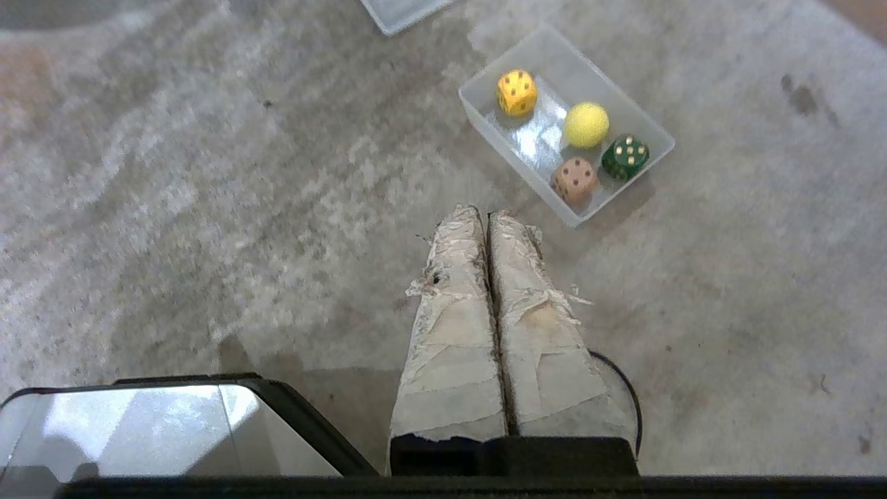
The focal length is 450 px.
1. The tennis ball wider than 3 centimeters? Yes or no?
yes
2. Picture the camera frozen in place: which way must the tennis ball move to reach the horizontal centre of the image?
left
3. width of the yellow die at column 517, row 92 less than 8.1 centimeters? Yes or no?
yes
